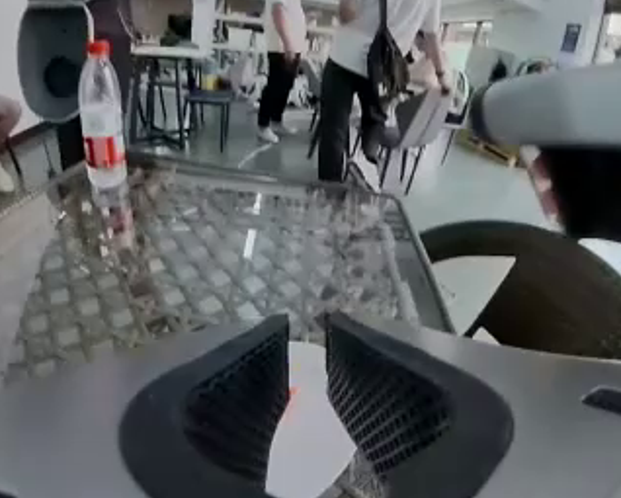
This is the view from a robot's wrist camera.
### Please report the distance between the lens and the point at (x=98, y=309). Report lengths in cm.
approx. 27.9 centimetres

### I'm wondering how far the point at (x=557, y=282) is from the point at (x=202, y=325). Report lengths in cm.
approx. 62.5 centimetres

### From the camera, how far is the point at (x=557, y=282) in cm?
approx. 50.0 centimetres

### is the point at (x=397, y=258) closer than 20 centimetres to the camera
Return a boolean.
false

